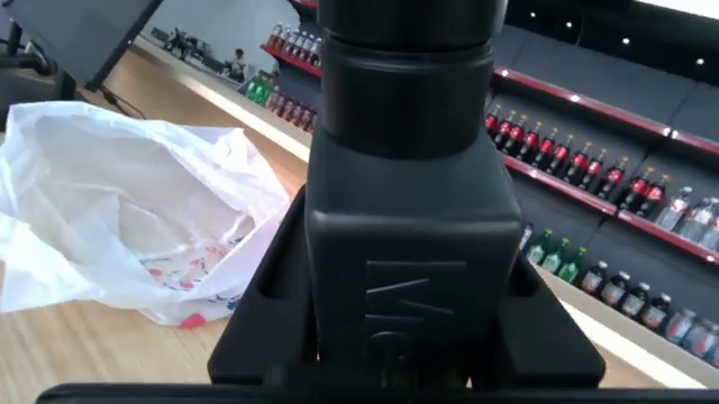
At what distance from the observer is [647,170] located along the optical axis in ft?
5.595

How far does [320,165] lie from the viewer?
0.070 meters

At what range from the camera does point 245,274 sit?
420mm

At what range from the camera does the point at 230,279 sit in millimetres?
401

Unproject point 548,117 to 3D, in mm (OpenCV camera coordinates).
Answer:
(995, -448, 1914)

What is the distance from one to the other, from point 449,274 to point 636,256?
2111 millimetres

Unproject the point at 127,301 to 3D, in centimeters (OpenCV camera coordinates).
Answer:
(-20.1, 8.6, 31.8)

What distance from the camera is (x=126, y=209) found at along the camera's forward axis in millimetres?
476

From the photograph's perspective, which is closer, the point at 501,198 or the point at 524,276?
the point at 501,198

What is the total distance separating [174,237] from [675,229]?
1.989 m

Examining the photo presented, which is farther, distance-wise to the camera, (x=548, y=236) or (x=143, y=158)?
(x=548, y=236)

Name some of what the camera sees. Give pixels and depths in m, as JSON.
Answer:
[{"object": "black bottle", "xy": [613, 290], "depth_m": 1.673}]

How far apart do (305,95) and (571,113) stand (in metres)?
1.679

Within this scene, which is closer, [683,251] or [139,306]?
[139,306]

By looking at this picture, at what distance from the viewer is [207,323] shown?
14.83 inches

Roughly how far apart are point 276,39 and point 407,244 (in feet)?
9.060

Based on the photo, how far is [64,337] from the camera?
0.994ft

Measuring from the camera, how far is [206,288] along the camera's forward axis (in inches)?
14.74
